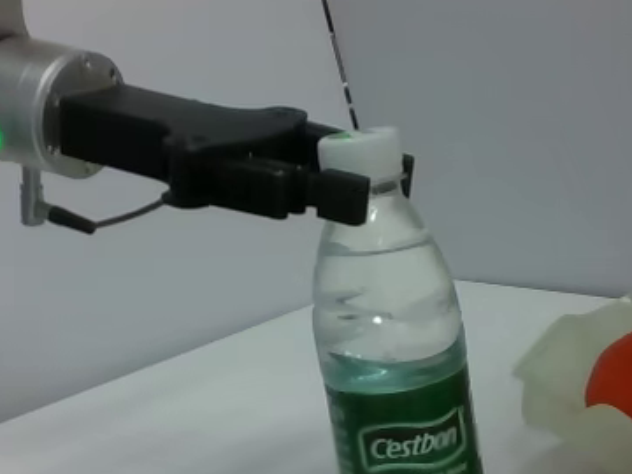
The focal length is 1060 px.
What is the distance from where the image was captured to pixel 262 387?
76.0 centimetres

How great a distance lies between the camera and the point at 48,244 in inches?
34.25

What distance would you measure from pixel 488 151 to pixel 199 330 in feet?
0.977

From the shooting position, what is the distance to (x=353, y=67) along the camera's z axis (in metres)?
0.957

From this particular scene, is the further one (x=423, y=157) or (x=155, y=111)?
(x=423, y=157)

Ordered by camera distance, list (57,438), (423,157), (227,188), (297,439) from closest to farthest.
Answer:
(227,188), (297,439), (57,438), (423,157)

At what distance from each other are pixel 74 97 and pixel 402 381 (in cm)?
17.6

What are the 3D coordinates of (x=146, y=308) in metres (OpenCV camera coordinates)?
(-0.145, 0.061, 0.909)

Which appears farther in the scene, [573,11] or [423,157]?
[423,157]

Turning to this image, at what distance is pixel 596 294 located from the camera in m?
0.771

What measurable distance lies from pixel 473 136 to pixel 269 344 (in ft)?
0.773

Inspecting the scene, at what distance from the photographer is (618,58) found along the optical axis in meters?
0.682

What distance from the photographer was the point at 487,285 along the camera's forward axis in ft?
2.875

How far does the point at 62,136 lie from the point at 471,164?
0.472 metres

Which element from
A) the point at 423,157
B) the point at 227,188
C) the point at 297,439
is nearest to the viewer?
the point at 227,188

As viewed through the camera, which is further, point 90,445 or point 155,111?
point 90,445

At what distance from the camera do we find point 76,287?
0.882 meters

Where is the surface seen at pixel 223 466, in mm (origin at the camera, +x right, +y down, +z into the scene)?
(-54, 135, 622)

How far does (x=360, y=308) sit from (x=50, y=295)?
1.664 feet

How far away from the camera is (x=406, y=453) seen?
0.421 metres

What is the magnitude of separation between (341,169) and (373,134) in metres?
0.019

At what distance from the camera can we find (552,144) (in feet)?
2.503

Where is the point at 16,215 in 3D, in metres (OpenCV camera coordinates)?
(-0.239, -0.017, 0.859)
